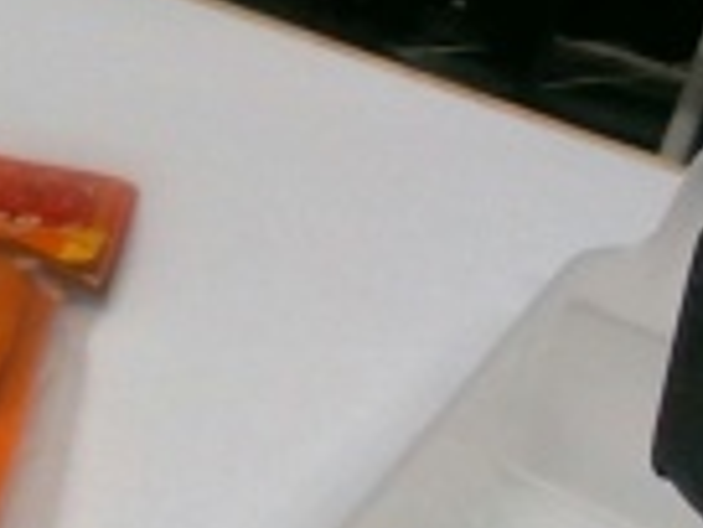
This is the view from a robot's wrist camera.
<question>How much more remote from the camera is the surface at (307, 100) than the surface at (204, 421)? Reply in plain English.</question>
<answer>Something like 7.6 inches.</answer>
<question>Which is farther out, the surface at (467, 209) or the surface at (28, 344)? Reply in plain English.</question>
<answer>the surface at (467, 209)</answer>
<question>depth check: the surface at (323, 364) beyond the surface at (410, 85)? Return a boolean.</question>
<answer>False</answer>
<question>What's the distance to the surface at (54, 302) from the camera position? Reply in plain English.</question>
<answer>13.8 inches, roughly.</answer>
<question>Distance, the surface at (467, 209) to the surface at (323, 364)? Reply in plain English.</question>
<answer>Straight line: 5.0 inches.</answer>
